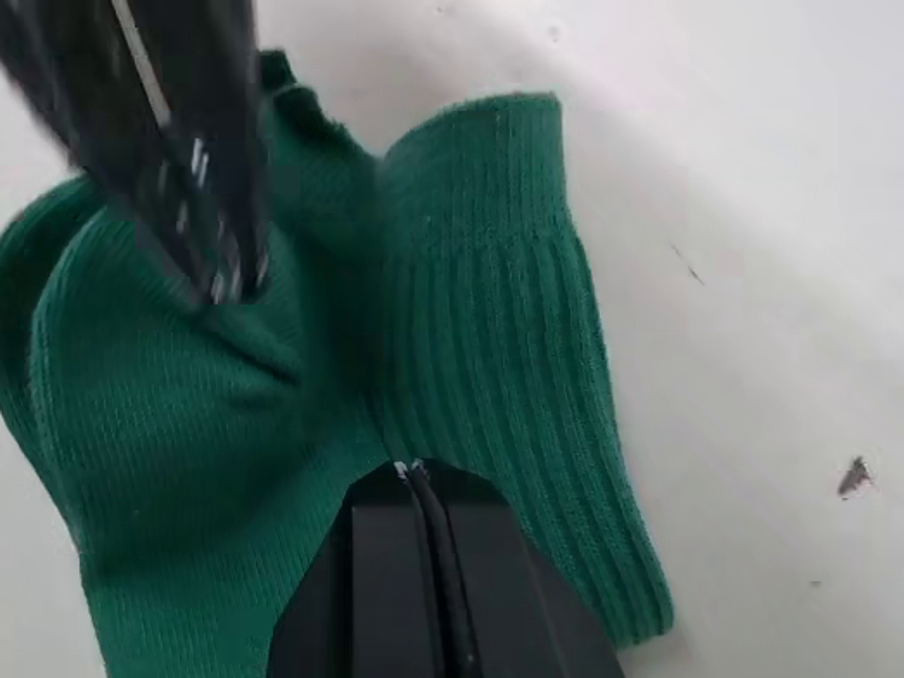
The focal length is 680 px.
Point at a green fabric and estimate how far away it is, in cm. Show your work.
Position in the image: (422, 327)
Endpoints: (48, 490), (593, 300)
Size in pixels = sqrt((593 - 48)**2 + (490 - 300)**2) = 577 px
Real size ~ 9.0 cm
Depth = focal length * real size / size in pixels = 680 * 9.0 / 577 = 10.6 cm
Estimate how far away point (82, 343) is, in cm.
9.1
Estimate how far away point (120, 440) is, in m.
0.093
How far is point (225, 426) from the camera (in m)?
0.101
